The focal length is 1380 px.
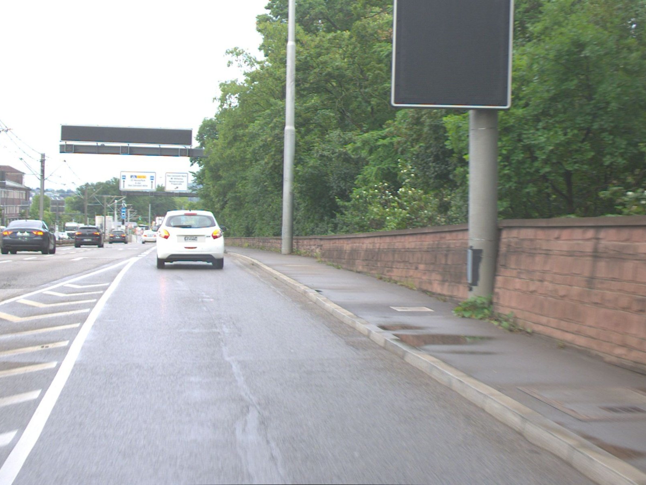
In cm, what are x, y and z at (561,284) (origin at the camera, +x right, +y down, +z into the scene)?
(255, 45, 1487)

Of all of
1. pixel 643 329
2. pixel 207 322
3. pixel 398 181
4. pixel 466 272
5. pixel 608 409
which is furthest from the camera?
pixel 398 181

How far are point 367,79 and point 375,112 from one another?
1464 millimetres

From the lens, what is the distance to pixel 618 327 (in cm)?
1277

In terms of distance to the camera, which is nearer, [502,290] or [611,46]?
[502,290]

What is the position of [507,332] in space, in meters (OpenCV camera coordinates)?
(2.12, 1.02, 15.95)

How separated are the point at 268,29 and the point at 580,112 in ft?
180

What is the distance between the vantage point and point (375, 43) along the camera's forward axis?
2118 inches

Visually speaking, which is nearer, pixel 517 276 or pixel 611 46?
pixel 517 276

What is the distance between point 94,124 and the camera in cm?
7947

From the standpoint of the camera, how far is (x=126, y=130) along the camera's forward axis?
79.7 m

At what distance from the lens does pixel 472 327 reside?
16.6m

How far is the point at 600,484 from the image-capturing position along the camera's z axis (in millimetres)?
7728

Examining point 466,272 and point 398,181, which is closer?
point 466,272

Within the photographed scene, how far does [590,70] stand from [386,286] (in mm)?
5041

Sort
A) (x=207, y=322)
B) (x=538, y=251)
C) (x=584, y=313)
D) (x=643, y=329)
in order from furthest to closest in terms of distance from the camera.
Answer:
(x=207, y=322) → (x=538, y=251) → (x=584, y=313) → (x=643, y=329)

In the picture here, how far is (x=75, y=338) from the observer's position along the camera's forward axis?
15695mm

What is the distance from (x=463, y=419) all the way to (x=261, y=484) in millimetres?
2688

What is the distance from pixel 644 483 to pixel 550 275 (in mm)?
8227

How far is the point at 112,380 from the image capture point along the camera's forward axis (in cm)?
1216

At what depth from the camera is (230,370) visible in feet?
42.3

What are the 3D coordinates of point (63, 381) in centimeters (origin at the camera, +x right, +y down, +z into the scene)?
(-225, 120, 1199)

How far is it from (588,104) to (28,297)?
10480 mm
